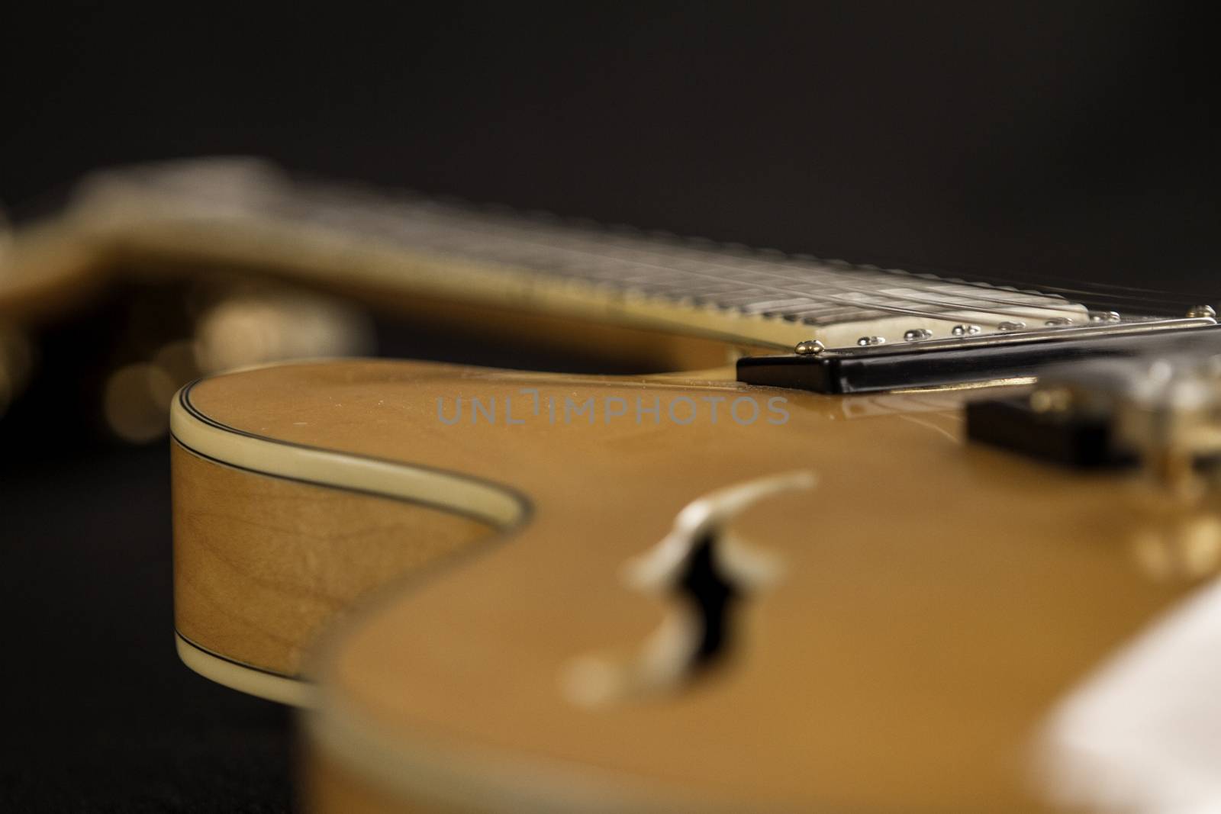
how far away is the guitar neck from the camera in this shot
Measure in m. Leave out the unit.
0.507
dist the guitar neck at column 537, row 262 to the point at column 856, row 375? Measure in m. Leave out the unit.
0.151
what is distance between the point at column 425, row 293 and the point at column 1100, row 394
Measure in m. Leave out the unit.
0.249
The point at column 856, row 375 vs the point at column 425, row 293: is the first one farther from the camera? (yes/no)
no
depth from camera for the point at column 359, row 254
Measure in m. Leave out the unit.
0.560
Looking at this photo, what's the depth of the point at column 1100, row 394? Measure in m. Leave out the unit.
0.320
